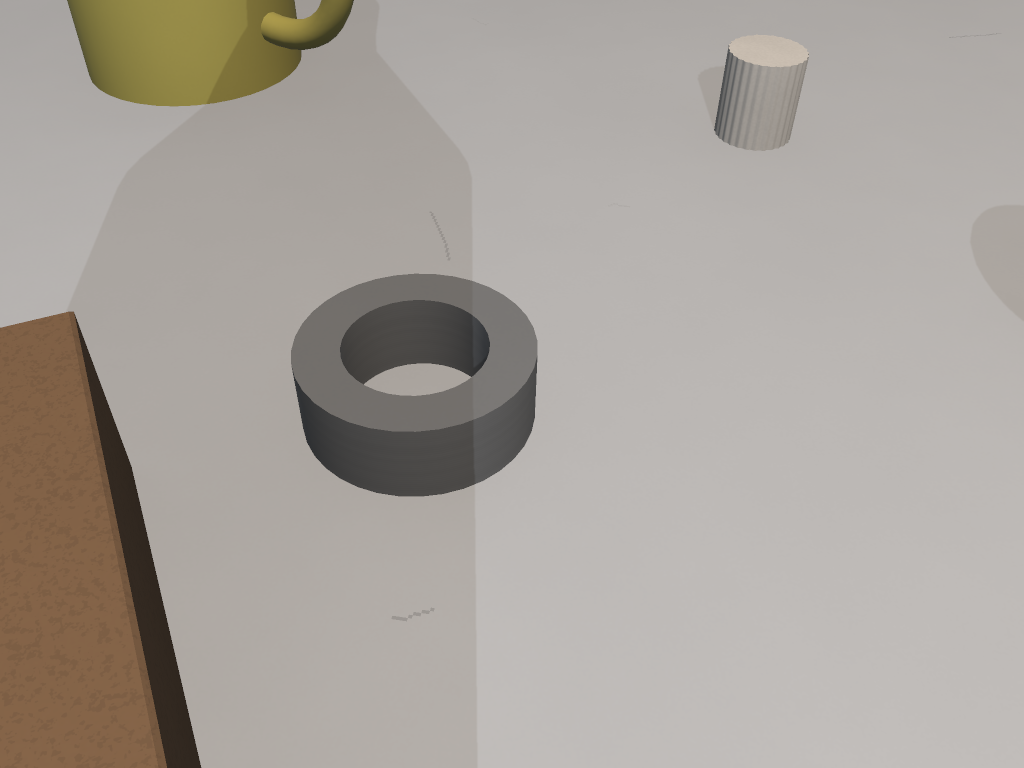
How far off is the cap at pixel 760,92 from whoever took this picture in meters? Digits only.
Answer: 0.295
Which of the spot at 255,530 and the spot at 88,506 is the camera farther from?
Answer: spot at 255,530
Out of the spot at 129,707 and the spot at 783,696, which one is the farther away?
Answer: spot at 783,696
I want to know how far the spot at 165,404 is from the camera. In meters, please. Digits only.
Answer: 0.215
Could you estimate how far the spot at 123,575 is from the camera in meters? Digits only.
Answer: 0.129
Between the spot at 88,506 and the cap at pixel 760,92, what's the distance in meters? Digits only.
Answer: 0.237
